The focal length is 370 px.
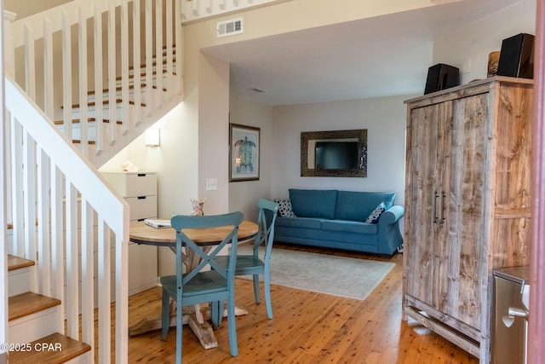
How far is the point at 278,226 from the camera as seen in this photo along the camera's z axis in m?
5.89

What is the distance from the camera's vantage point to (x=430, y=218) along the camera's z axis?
9.07 feet

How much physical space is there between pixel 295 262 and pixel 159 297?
193 centimetres

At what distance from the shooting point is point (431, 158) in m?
2.77

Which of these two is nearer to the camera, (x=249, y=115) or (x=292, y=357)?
(x=292, y=357)

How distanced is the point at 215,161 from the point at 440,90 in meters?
2.22

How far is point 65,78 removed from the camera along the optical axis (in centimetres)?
264

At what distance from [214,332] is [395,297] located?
1.84 meters

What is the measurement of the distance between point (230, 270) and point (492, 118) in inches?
74.7

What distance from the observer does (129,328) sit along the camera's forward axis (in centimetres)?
282

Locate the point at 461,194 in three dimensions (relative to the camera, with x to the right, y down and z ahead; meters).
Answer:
(1.27, 0.09, 2.49)

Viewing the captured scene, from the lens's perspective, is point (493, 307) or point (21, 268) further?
point (493, 307)

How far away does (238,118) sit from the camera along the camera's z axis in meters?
5.91

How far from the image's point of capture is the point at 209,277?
2658mm

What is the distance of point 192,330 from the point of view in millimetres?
2799

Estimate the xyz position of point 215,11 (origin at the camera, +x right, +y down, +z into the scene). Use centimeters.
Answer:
(-53, -160, 346)

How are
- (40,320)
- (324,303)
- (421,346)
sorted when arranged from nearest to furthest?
(40,320) < (421,346) < (324,303)

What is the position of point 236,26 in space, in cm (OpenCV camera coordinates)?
(-33, -143, 338)

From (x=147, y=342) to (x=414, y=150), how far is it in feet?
8.19

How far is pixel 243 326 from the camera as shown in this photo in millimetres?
2947

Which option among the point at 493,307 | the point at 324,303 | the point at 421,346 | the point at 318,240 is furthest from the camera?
the point at 318,240

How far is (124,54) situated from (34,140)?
5.27 ft

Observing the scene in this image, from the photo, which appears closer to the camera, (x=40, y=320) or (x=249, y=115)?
(x=40, y=320)
